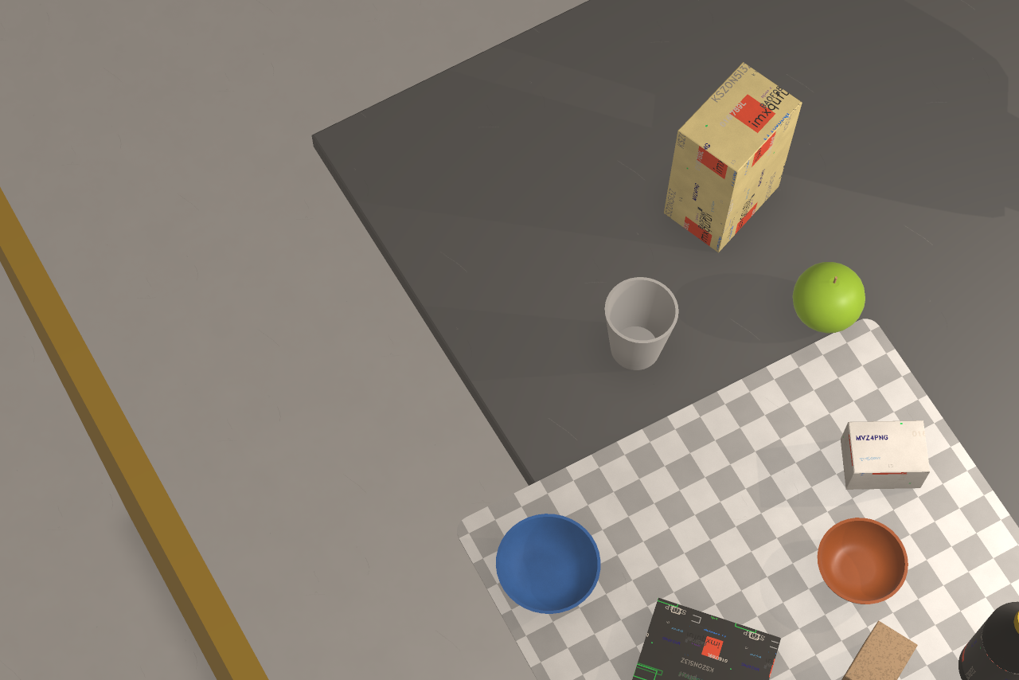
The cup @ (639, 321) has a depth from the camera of 1.87 metres.
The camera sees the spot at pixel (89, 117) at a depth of 2.83 metres.
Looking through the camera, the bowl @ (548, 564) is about 1.76 metres away.
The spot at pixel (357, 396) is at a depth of 2.63 metres.
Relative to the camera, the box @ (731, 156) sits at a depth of 1.78 metres.
